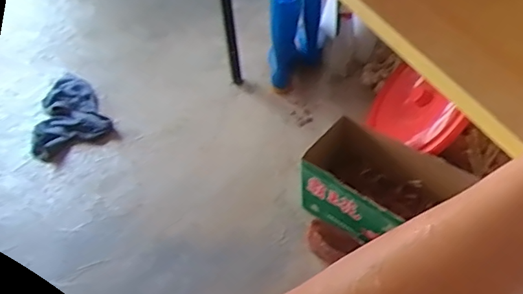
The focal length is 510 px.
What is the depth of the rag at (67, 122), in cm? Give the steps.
Opposite edges: (35, 158), (107, 117)
Actual size ≈ 25.1 cm
Size in pixels = sqrt((107 - 35)^2 + (158 - 117)^2) = 83 px
Distance = focal length * actual size / size in pixels = 510 * 25.1 / 83 = 154.2 cm
